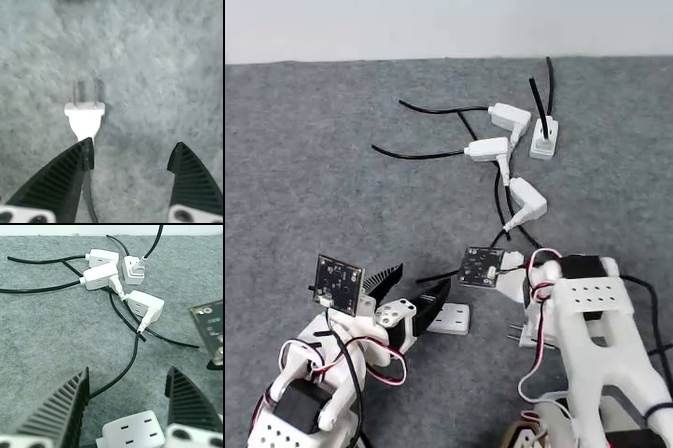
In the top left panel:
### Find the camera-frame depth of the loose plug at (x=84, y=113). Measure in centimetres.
13.1 centimetres

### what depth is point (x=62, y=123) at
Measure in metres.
0.141 metres

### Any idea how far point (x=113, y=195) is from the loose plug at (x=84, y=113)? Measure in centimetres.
8.0 centimetres

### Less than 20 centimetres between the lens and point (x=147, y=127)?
yep

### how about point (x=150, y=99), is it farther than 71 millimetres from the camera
yep

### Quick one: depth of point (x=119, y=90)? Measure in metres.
0.132 metres

